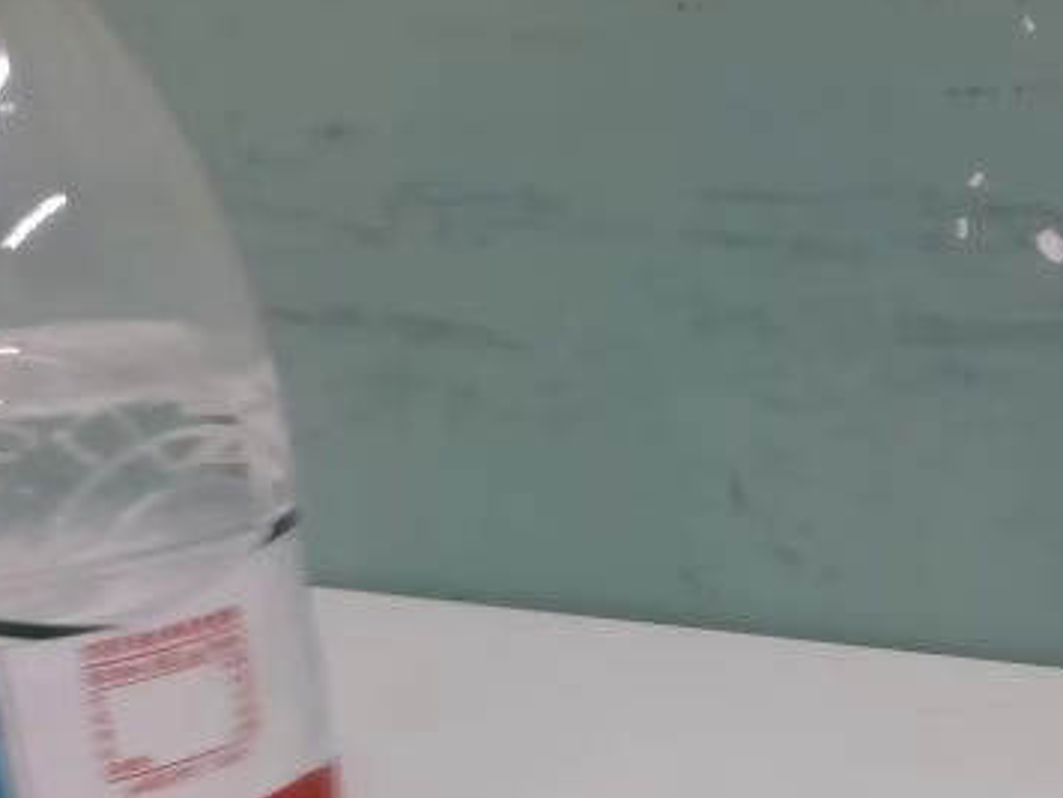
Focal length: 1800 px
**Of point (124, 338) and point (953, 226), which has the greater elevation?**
Point (124, 338).

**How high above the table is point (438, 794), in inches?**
About 0.0 in.

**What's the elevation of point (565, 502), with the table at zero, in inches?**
About 1.5 in.

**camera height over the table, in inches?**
About 7.6 in.

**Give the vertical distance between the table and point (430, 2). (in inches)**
About 7.8 in.

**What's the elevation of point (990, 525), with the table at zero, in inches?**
About 1.7 in.

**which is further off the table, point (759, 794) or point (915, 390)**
Point (915, 390).

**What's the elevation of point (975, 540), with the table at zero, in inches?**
About 1.5 in.

